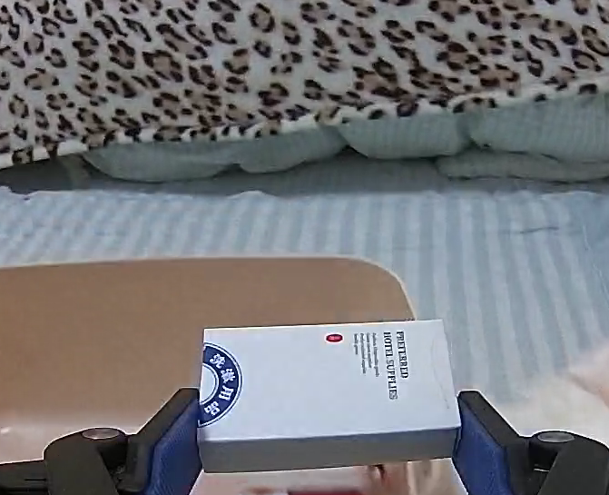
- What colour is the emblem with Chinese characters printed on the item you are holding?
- The emblem is dark blue with white characters.
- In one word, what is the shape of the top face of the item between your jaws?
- Rectangular
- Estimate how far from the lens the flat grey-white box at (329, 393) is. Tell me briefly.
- 13.2 centimeters from the camera.
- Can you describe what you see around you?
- My gripper is holding a small white box printed with the words 'PREFERRED HOTEL SUPPLIES'. Behind it is a tan, flat-looking object with a rounded corner, resting on pale blue striped fabric. Further back there is a leopard-print fabric over some pale green bedding.
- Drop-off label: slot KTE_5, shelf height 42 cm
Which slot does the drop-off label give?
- The label gives slot KTE_5.
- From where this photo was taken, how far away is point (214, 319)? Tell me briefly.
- Looks like 38.2 centimeters.
